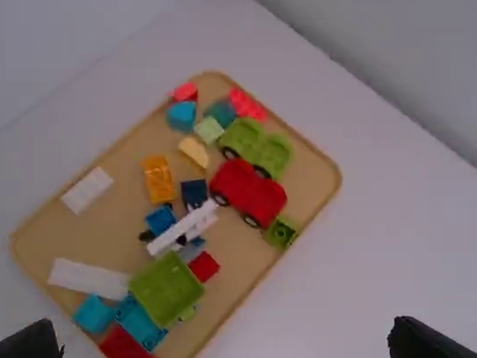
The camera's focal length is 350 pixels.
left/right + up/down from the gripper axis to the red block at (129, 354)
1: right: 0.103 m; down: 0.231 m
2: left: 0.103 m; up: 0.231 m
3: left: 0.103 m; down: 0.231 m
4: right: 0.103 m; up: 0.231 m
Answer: 3
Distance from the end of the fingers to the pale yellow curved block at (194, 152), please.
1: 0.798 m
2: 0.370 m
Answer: 2
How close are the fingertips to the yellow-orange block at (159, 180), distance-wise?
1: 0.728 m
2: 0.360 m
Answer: 2
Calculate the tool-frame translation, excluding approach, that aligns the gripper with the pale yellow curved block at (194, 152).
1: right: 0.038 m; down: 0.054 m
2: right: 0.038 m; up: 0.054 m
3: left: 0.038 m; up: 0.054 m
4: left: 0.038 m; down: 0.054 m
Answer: 4
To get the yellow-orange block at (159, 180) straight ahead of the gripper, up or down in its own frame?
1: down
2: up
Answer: 1
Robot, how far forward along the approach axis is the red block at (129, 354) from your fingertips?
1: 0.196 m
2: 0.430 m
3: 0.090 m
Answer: 1
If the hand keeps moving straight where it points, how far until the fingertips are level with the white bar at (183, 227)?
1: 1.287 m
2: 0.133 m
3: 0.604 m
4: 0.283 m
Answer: 4
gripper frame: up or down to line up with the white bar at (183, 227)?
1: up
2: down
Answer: 2
